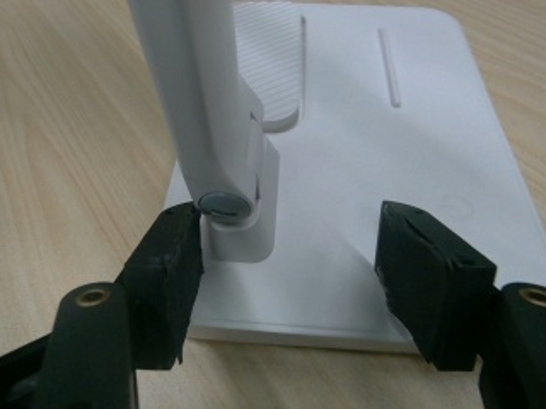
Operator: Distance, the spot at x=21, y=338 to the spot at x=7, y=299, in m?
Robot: The distance is about 0.017 m.
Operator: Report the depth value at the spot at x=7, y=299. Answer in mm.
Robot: Approximately 124 mm.
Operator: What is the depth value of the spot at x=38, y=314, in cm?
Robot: I'd estimate 12.0 cm.
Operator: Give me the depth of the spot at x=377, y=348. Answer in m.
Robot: Approximately 0.110 m.
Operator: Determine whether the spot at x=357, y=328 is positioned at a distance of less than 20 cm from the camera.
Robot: yes
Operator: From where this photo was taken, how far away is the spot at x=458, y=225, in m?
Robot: It's roughly 0.116 m from the lens.
